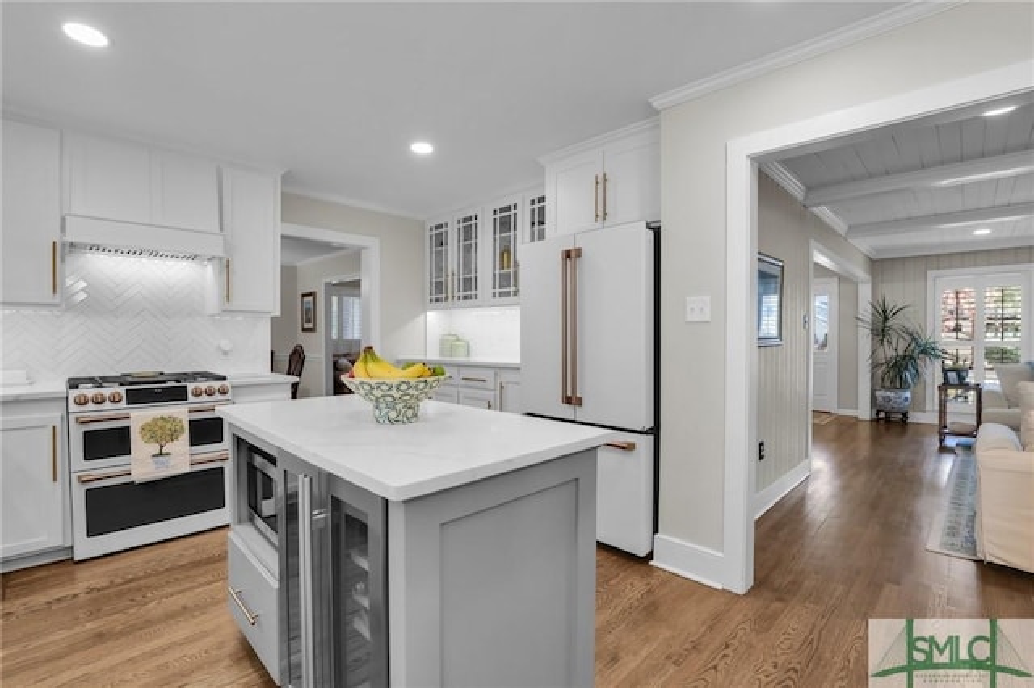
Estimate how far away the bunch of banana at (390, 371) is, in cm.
155.9
